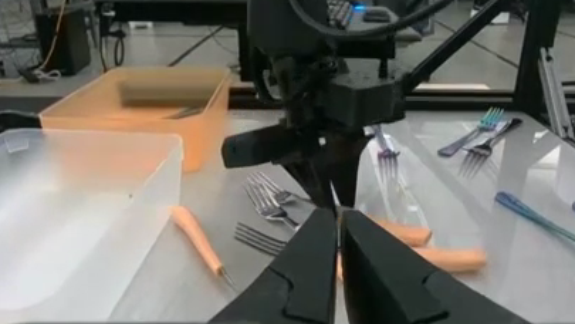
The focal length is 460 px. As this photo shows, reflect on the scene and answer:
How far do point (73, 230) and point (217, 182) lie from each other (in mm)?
161

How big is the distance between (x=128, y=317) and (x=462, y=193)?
364 mm

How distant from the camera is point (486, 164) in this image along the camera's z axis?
581 mm

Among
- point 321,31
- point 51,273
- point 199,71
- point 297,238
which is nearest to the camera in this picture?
point 297,238

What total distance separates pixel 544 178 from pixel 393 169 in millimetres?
178

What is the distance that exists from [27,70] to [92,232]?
3988 mm

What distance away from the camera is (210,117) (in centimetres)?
57.3

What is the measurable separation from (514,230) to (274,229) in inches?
9.14

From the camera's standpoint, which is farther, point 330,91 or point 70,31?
point 70,31

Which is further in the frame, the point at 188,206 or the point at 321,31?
the point at 188,206

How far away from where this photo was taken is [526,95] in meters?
0.761

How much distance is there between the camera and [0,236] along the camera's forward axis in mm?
422

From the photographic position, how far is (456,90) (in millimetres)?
815

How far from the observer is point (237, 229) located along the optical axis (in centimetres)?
44.2

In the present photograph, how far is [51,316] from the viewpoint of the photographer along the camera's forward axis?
0.260 meters

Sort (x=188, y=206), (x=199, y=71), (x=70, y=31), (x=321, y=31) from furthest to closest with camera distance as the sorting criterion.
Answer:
(x=70, y=31)
(x=199, y=71)
(x=188, y=206)
(x=321, y=31)

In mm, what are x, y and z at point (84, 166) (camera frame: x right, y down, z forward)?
(-219, 5, 500)

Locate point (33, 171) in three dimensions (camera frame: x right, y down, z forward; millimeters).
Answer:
(-271, 10, 494)

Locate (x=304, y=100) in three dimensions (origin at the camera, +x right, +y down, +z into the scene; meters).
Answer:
(0.014, -0.052, 0.384)

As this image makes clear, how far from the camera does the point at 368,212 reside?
1.558 ft

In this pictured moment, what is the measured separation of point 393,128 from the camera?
0.692 m

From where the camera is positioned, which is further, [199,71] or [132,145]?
[199,71]

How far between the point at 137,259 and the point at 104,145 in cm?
16.0
